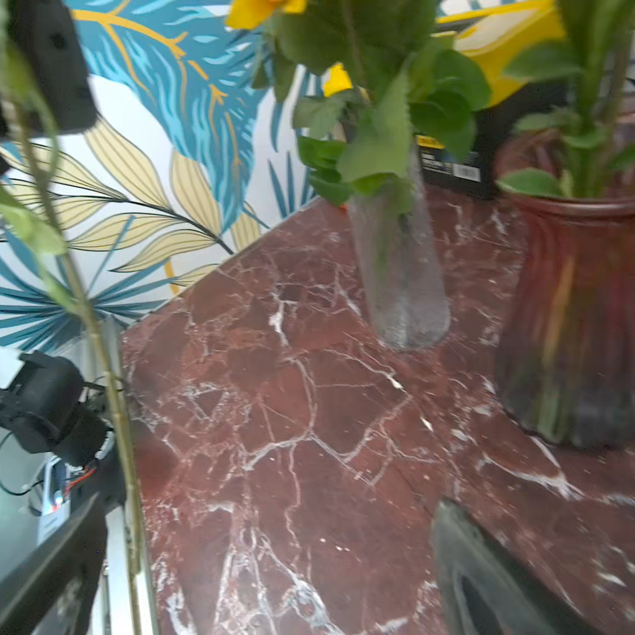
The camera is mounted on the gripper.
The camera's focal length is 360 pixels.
Q: If the two objects were actually the same size, which would look bigger in the image, the big leaf @ 378,148 or the vase @ 392,228?
A: the big leaf
Q: If someone wants to set a spoon beside the vase @ 392,228 on the side opposite the gripper, which side, left or right, in the camera's view should they use?
A: right
Q: In the camera view, is neither 'the gripper is left of the vase @ 392,228' nor 'the vase @ 392,228 is right of the gripper' false?
A: yes
